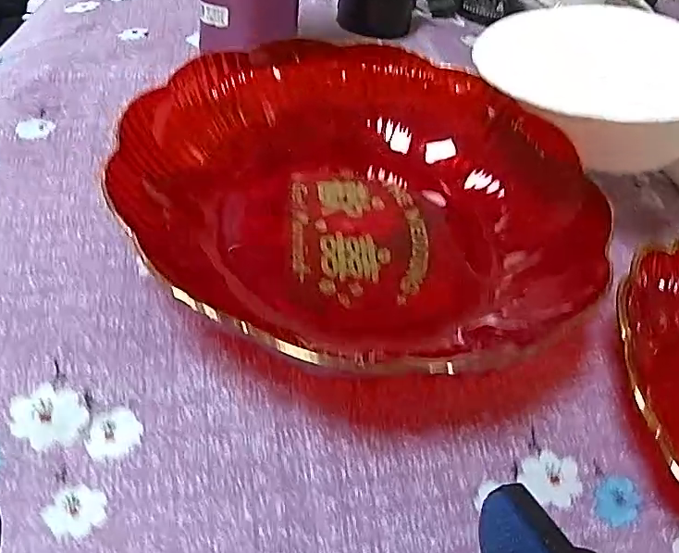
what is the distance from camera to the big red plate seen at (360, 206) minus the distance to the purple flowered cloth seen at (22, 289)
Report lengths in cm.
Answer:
6 cm
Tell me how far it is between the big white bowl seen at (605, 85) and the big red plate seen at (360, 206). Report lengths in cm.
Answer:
20 cm
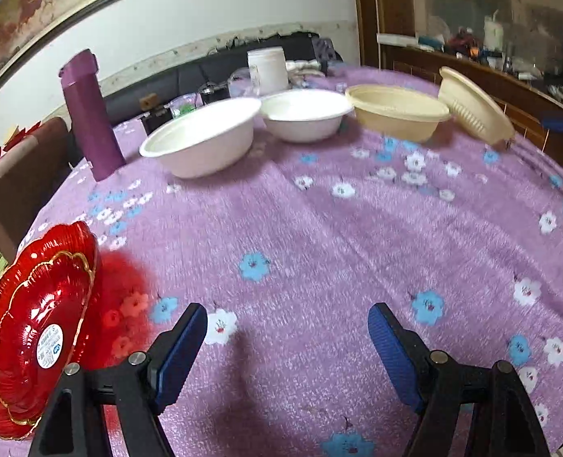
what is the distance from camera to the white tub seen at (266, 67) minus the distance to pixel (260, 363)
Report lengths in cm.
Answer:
35 cm
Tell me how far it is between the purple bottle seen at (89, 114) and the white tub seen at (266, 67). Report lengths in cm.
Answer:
37 cm
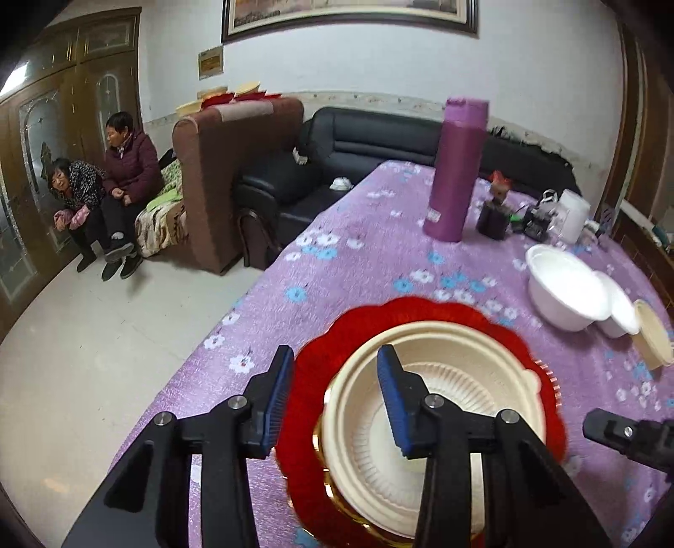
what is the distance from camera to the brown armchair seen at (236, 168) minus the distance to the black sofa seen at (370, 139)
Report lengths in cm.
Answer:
-18 cm
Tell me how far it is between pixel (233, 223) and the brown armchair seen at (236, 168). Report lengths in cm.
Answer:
32 cm
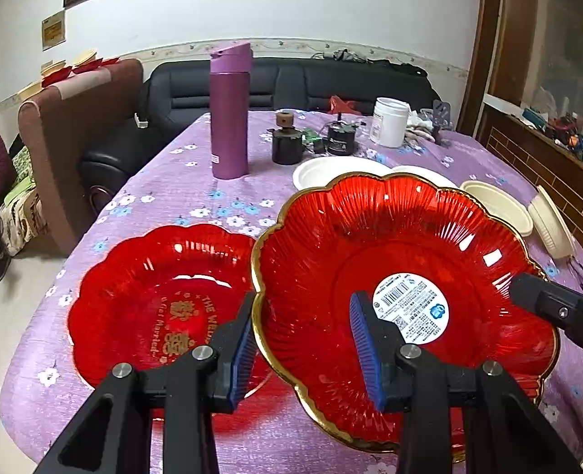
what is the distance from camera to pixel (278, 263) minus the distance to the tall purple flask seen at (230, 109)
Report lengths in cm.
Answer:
-26 cm
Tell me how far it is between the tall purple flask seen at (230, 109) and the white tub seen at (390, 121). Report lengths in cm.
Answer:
37 cm
